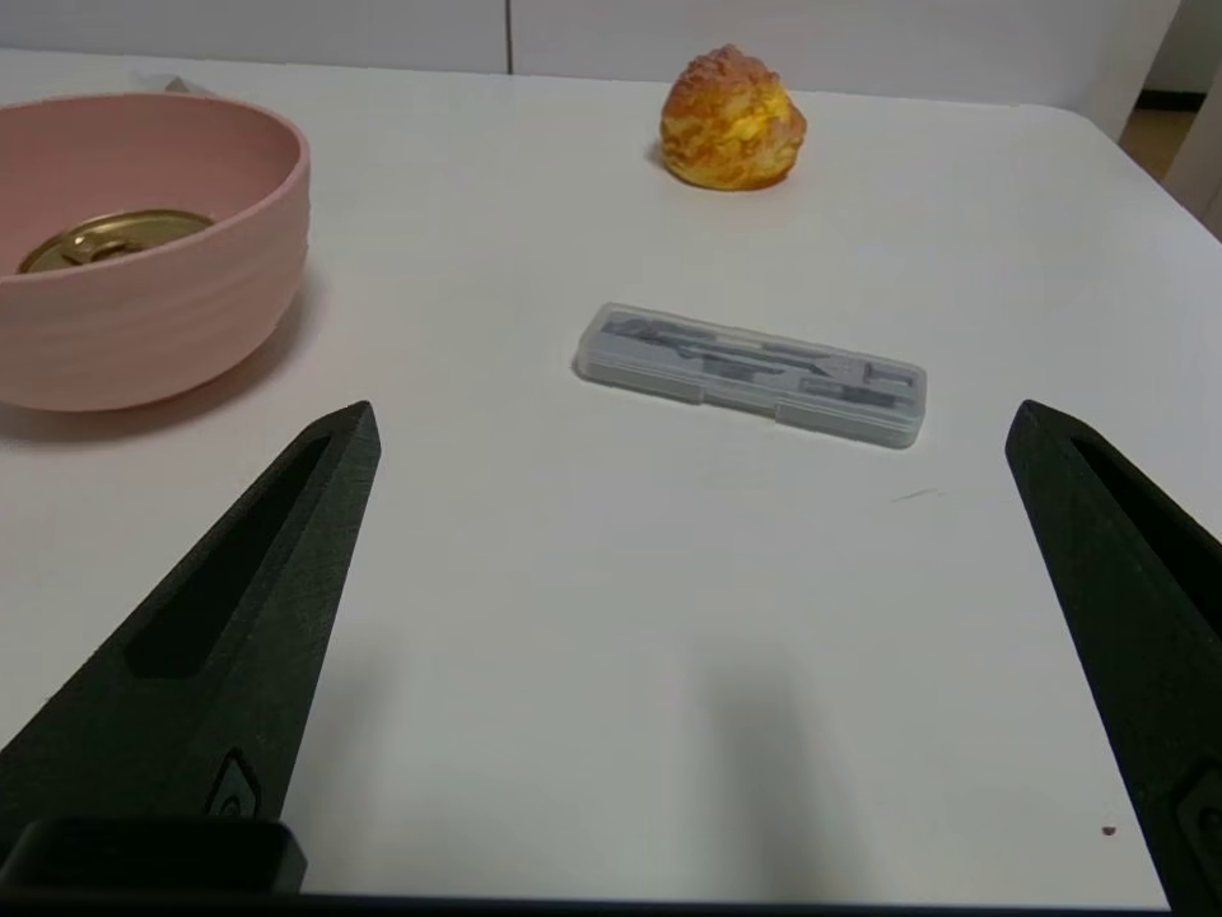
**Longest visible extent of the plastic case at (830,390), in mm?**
128

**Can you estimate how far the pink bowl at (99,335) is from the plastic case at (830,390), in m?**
0.234

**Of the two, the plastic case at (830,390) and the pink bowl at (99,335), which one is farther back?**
plastic case

